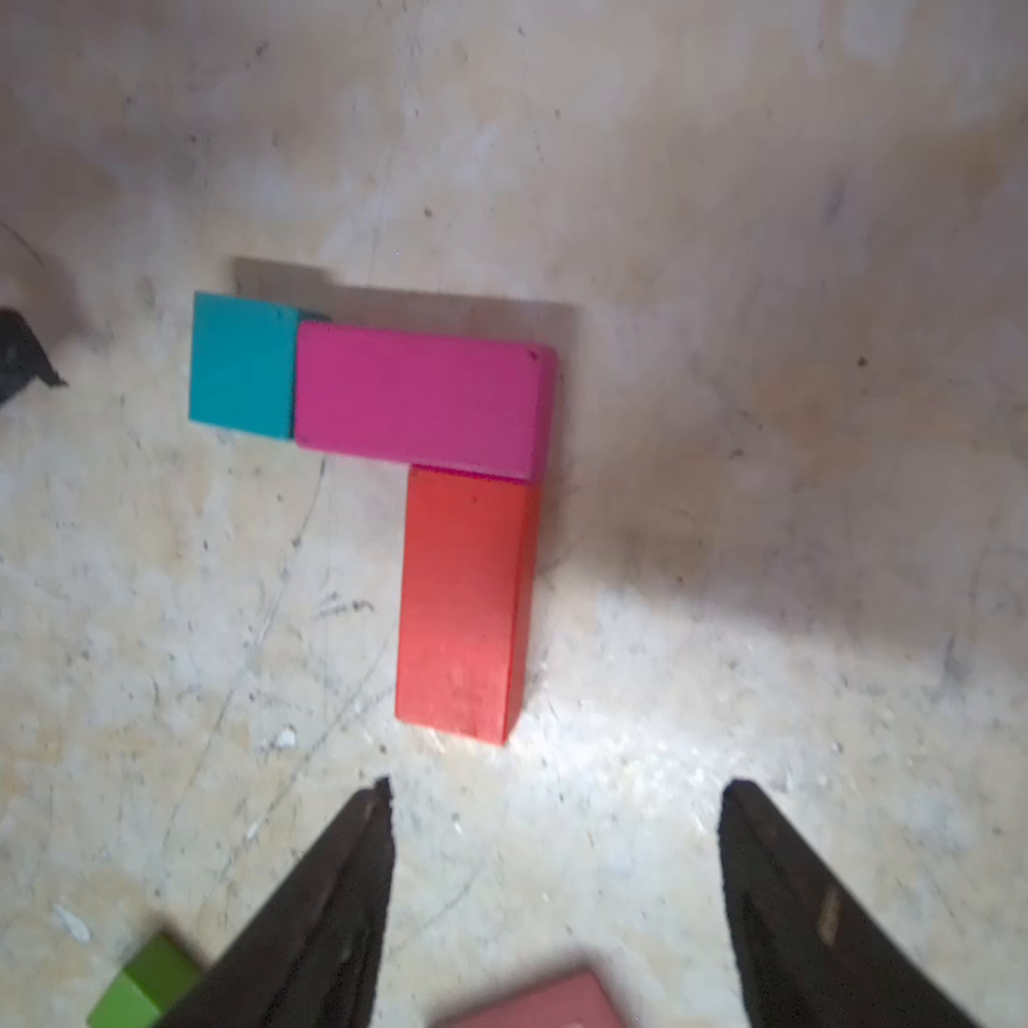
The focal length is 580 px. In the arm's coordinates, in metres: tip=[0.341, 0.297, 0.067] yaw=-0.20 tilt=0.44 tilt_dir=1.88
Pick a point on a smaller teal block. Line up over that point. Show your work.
Smaller teal block: at (243, 344)
Going straight down, the gripper lands at: (595, 701)
Gap right in the picture ≈ -0.086 m
Gap up in the picture ≈ 0.085 m
Picture right, in the arm's axes = (cos(yaw), sin(yaw)) = (cos(-0.20), sin(-0.20)) = (0.980, -0.199)
Picture up, in the arm's axes = (-sin(yaw), cos(yaw)) = (0.199, 0.980)
Move = gap right × picture right + gap up × picture up = -0.086 × (0.980, -0.199) + 0.085 × (0.199, 0.980) = (-0.067, 0.100) m
Goal = tip + move = (0.341, 0.297) + (-0.067, 0.100) = (0.274, 0.397) m
Length of the move = √((-0.067)² + 0.100²) = 0.120 m
Lined up to begin with (within 0.02 m)? 0.120 ≥ 0.02, so no
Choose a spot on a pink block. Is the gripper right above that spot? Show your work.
Pink block: at (437, 401)
Going straight down, the gripper lands at: (595, 701)
Gap right in the picture ≈ -0.035 m
Gap up in the picture ≈ 0.071 m
Picture right, in the arm's axes = (cos(yaw), sin(yaw)) = (cos(-0.20), sin(-0.20)) = (0.980, -0.199)
Picture up, in the arm's axes = (-sin(yaw), cos(yaw)) = (0.199, 0.980)
Move = gap right × picture right + gap up × picture up = -0.035 × (0.980, -0.199) + 0.071 × (0.199, 0.980) = (-0.020, 0.077) m
Goal = tip + move = (0.341, 0.297) + (-0.020, 0.077) = (0.321, 0.374) m
Length of the move = √((-0.020)² + 0.077²) = 0.080 m
Lined up (within 0.02 m)? 0.080 ≥ 0.02, so no
